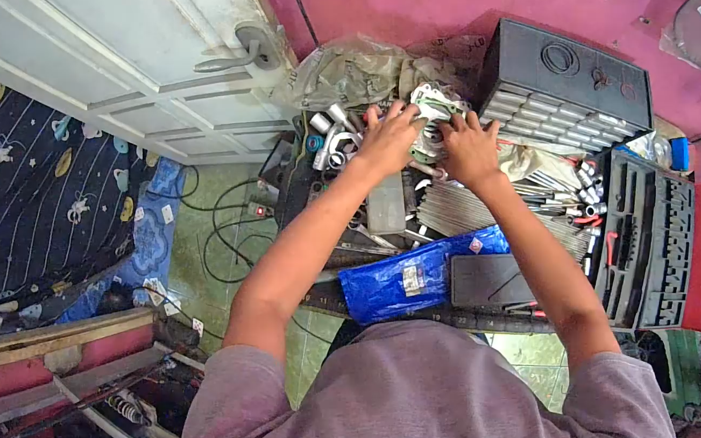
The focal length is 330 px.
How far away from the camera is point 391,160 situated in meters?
0.48

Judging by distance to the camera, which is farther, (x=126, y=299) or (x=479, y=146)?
(x=126, y=299)

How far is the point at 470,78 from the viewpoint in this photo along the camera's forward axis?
0.56 metres

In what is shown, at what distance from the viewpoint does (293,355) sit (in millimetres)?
1363

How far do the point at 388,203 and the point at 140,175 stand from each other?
1.45m

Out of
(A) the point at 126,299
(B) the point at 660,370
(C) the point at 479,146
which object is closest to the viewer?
(C) the point at 479,146

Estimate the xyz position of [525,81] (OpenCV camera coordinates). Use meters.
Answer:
(0.245, -0.198, 0.396)

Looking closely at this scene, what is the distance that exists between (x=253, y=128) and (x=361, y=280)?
0.70 meters

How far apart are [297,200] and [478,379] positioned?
0.45 meters

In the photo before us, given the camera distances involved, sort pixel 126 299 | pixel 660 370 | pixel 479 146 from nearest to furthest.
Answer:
1. pixel 479 146
2. pixel 660 370
3. pixel 126 299

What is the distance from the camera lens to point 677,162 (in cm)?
50.7

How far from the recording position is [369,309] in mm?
563

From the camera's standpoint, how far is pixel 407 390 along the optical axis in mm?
265

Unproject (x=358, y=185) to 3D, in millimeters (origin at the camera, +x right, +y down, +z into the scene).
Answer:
(11, -46, 459)

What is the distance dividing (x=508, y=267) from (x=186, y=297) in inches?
55.78

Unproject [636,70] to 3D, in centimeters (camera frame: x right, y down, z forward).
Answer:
(48.8, -25.8, 36.9)

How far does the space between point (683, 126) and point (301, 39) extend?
3.218 ft

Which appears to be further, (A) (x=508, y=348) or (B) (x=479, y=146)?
(A) (x=508, y=348)

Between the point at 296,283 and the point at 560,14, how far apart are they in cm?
57.3

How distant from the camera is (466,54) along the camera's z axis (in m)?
0.54

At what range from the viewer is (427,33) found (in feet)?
1.79

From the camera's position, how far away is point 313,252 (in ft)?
1.33
